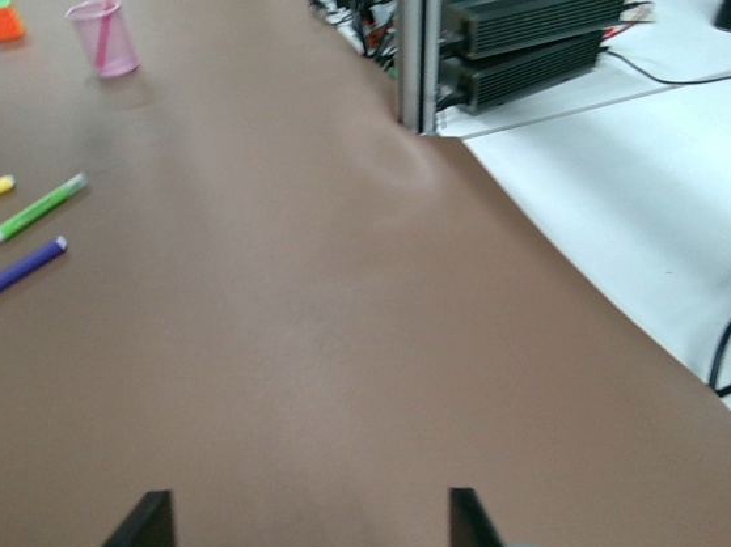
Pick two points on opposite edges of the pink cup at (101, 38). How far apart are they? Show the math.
Real size ≈ 7.6 cm
Edges: (82, 44), (126, 31)
Size in pixels = sqrt((126 - 82)^2 + (44 - 31)^2) = 46 px
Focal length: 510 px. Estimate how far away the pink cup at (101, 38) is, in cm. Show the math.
Depth = focal length * real size / size in pixels = 510 * 7.6 / 46 = 84.3 cm
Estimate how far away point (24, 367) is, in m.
0.450
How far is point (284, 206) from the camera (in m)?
0.580
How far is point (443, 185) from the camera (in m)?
0.583
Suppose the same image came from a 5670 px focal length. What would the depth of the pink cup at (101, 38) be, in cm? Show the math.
Depth = focal length * real size / size in pixels = 5670 * 7.6 / 46 = 936.8 cm
